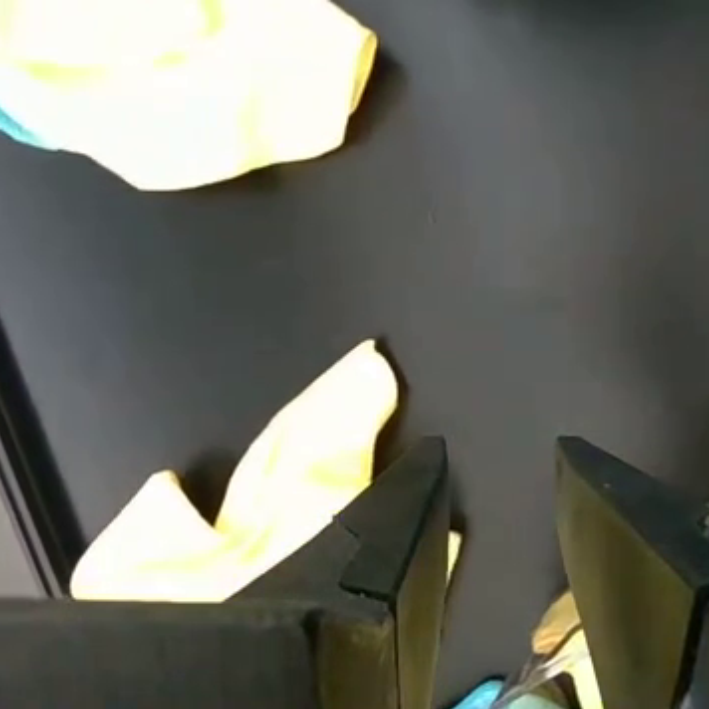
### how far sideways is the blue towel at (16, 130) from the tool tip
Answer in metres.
Left by 0.266 m.

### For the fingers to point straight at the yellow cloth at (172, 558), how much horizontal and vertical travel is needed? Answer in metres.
Left by 0.166 m; down by 0.172 m.

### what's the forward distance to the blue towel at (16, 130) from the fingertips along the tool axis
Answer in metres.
About 0.307 m.

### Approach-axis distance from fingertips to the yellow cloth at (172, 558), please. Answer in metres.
About 0.209 m.

